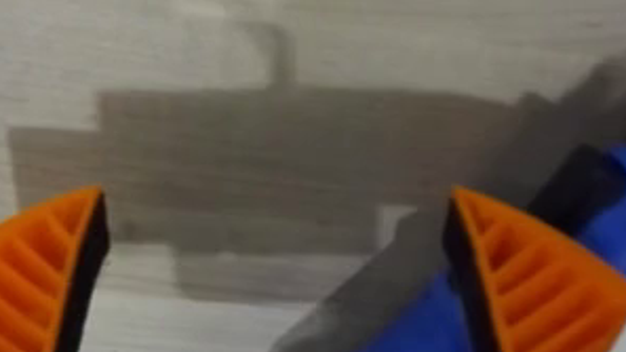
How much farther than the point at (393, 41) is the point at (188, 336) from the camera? 1.9 in.
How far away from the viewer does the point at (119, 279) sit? 9.2 in.
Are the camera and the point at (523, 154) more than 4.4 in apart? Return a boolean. True
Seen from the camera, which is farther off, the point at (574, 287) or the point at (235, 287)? The point at (235, 287).
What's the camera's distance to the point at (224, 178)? 8.4 in.
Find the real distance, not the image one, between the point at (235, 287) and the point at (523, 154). 3.7 in.
